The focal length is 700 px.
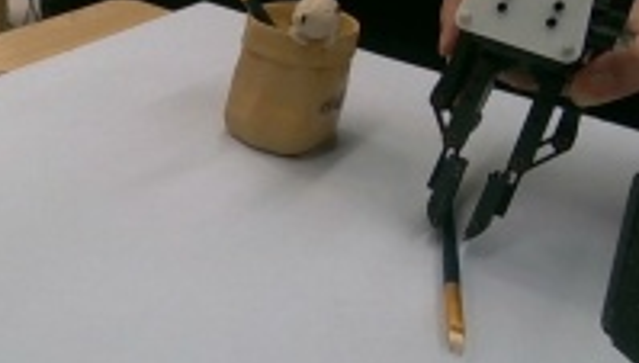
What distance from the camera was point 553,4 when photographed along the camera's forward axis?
0.316 meters

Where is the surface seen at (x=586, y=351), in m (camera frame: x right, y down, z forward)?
(0.119, 0.078, 0.344)

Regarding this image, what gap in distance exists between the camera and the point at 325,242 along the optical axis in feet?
1.232

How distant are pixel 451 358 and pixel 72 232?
188 mm

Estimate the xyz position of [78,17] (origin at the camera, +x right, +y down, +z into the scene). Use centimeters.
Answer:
(-23.4, -16.0, 64.9)

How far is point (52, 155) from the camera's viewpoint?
395mm

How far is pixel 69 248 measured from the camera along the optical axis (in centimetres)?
32.6

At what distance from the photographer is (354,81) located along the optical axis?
57.6 centimetres

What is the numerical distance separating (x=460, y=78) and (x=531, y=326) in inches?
5.08

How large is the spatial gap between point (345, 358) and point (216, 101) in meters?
0.251

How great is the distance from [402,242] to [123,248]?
151 mm

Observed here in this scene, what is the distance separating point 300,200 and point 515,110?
246 millimetres

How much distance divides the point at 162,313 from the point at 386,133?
0.821 ft

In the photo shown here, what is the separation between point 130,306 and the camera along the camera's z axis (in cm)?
30.1

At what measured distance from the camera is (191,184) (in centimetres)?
39.8

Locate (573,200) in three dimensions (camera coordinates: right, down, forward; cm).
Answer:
(15.4, 1.2, 46.9)

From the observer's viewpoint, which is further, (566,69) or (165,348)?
(566,69)

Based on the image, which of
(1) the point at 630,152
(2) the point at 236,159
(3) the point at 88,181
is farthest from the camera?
(1) the point at 630,152

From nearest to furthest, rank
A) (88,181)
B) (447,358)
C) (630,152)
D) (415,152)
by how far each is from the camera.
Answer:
1. (447,358)
2. (88,181)
3. (415,152)
4. (630,152)

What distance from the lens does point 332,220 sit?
39.7 centimetres

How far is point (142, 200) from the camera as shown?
37.3 cm

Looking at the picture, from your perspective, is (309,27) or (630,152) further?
(630,152)
